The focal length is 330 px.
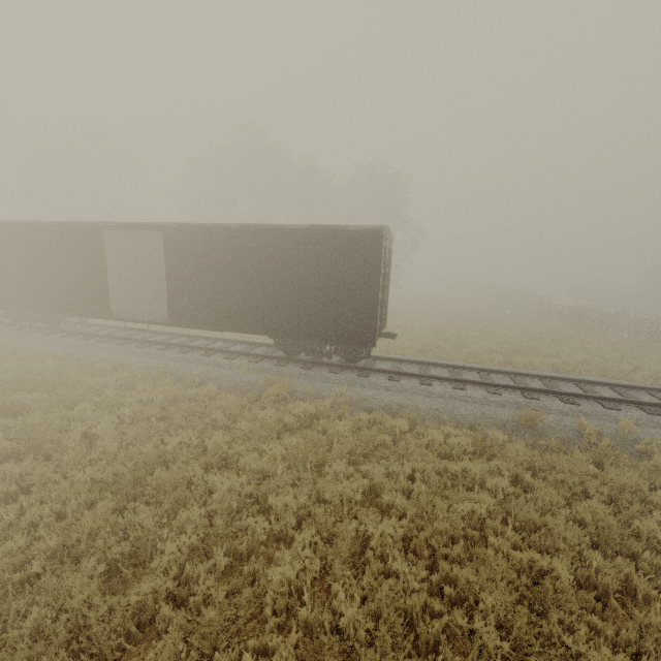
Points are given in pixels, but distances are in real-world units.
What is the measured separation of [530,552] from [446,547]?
1192 millimetres

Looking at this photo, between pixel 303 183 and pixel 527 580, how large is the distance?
31.6m

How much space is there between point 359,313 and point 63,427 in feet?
27.7

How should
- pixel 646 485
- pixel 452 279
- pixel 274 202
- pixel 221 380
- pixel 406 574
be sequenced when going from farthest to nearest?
pixel 452 279
pixel 274 202
pixel 221 380
pixel 646 485
pixel 406 574

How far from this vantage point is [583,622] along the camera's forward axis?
13.4ft

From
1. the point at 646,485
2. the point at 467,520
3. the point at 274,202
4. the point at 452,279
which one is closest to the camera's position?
the point at 467,520

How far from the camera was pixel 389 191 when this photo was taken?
3109 cm

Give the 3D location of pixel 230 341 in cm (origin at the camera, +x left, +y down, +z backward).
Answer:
(445, 48, -1474)

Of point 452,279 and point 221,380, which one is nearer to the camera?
point 221,380

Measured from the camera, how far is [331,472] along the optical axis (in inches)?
254

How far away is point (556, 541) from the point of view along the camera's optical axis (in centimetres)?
521

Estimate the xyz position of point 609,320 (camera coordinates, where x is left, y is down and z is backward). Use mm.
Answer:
(-19191, -674, -22703)

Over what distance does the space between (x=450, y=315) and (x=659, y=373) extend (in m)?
13.2

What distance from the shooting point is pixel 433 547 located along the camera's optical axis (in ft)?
17.6

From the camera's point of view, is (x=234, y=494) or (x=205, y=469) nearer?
(x=234, y=494)

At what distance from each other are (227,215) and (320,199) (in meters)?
8.97

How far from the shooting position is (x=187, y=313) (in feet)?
40.5

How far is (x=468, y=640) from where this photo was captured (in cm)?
411

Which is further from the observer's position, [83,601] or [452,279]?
[452,279]

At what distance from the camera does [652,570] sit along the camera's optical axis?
5.03 m

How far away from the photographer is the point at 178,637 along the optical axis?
3.76 metres

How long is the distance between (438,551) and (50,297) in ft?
55.6
